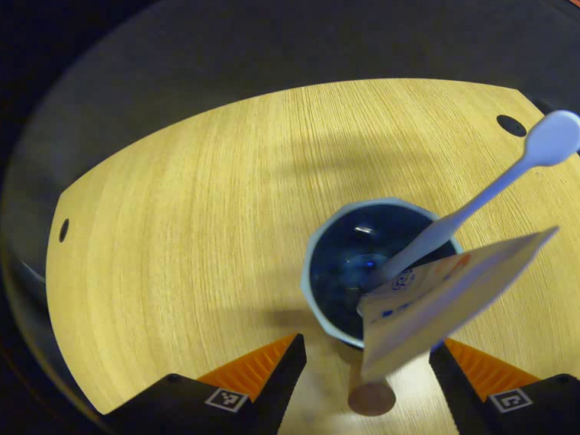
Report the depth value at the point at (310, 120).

31.4 cm

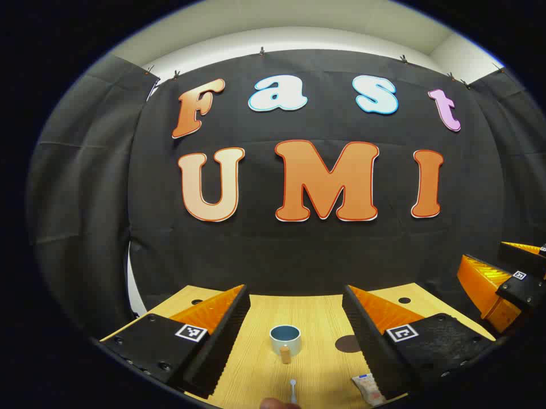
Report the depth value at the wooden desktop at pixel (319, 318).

50.0 cm

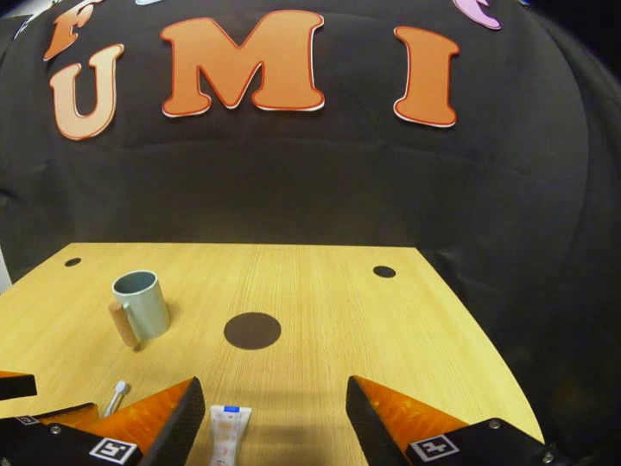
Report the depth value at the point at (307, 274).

56.4 cm

